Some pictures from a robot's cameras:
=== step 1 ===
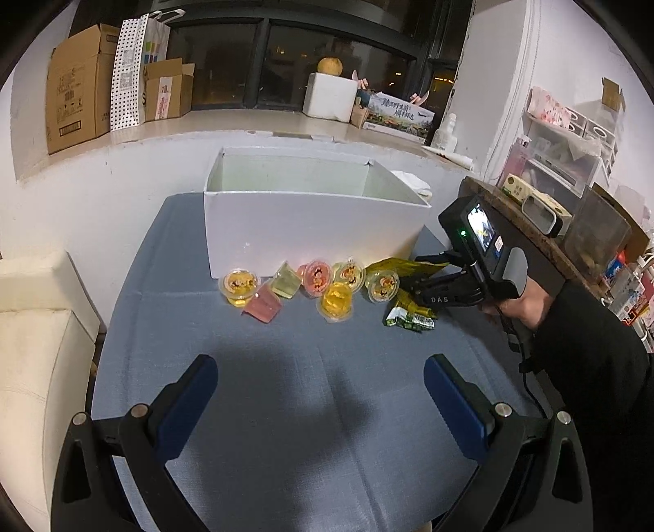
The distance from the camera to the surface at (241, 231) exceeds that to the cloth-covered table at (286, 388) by 47 millimetres.
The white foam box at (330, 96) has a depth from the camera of 722 millimetres.
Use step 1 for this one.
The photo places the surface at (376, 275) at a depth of 319 millimetres.
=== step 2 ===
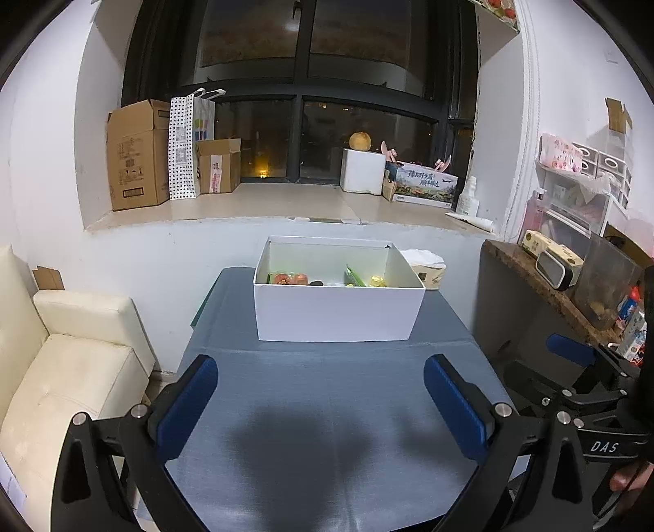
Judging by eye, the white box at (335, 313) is 408 millimetres from the camera.
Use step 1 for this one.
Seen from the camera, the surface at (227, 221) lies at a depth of 254 millimetres.
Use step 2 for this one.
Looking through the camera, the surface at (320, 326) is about 423 millimetres away.
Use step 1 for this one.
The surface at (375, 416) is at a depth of 215 millimetres.
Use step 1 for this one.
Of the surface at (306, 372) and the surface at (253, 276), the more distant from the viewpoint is the surface at (253, 276).
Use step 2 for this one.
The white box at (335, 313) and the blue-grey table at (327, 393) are 130 millimetres apart.
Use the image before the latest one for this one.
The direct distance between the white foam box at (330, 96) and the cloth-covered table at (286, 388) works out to 920 millimetres.
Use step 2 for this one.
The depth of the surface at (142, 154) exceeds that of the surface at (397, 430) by 311 millimetres.
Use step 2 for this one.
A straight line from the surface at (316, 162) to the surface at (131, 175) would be 802 millimetres long.
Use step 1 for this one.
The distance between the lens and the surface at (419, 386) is 247 millimetres.
